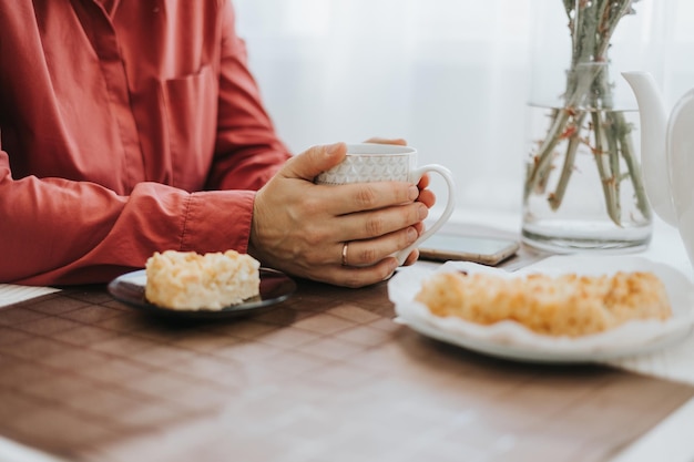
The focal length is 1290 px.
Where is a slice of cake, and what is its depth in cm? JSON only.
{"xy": [201, 279], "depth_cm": 102.1}
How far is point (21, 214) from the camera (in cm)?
118.3
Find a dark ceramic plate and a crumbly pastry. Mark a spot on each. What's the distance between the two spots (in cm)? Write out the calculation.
Dark ceramic plate: pixel (251, 306), depth ~ 103.2 cm
Crumbly pastry: pixel (549, 300), depth ~ 93.9 cm
Gap in the image plane ~ 22.4 cm
Depth gap = 103.2 - 93.9 = 9.3 cm
Total distance = sqrt(gap in the image plane**2 + depth gap**2) = sqrt(22.4**2 + 9.3**2) = 24.3 cm
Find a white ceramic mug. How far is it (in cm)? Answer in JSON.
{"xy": [389, 172], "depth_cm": 116.4}
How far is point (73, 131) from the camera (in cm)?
133.7
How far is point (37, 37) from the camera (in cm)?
128.3
